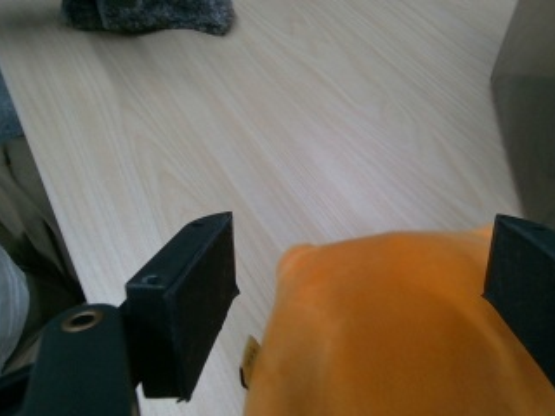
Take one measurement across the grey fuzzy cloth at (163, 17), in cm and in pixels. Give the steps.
True size ≈ 15.4 cm
Opposite edges: (63, 17), (233, 17)
Apparent size = 233 - 63 = 170 px
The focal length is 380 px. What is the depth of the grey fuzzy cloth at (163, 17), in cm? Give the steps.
Depth = focal length · true size / apparent size = 380 · 15.4 / 170 = 34.4 cm
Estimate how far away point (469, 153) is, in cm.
28.7
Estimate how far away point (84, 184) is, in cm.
25.4
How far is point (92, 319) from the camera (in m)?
0.06
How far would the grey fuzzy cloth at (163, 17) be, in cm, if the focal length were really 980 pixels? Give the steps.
Depth = focal length · true size / apparent size = 980 · 15.4 / 170 = 88.8 cm
